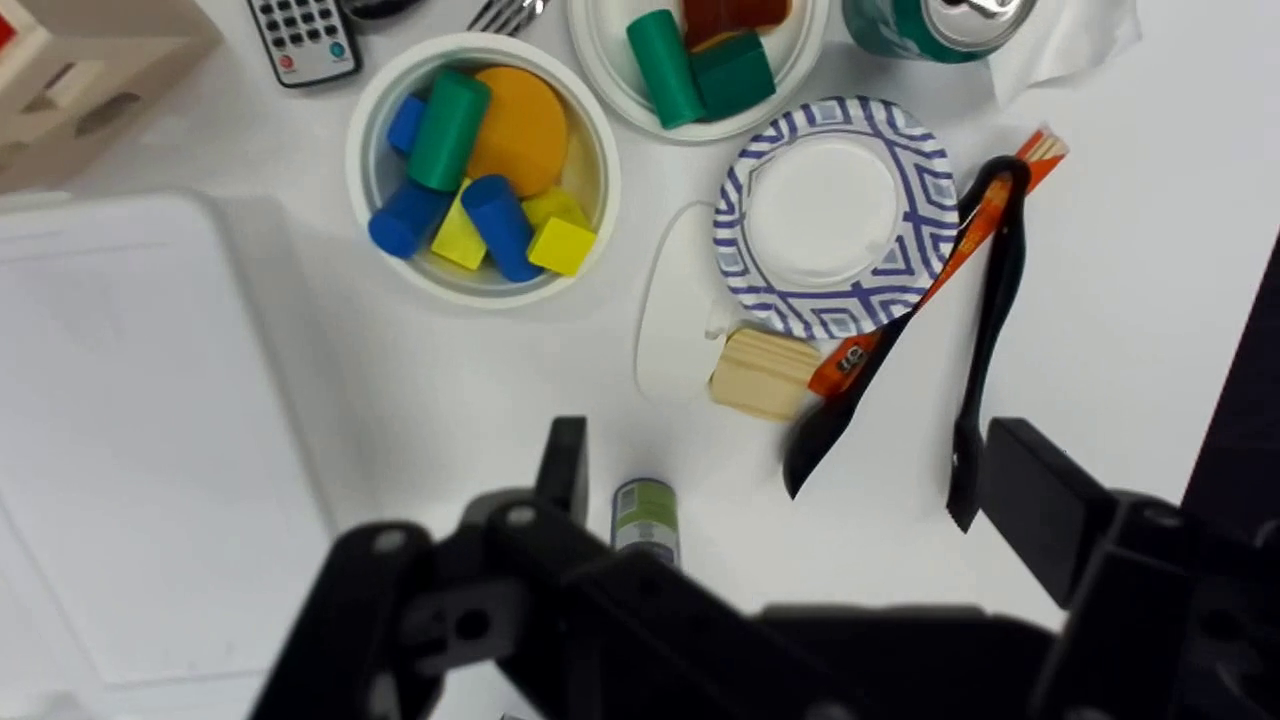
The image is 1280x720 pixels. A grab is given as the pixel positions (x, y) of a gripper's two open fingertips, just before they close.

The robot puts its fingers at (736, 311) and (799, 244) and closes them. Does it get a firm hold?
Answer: Yes

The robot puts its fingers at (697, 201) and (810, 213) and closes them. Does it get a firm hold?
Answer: Yes

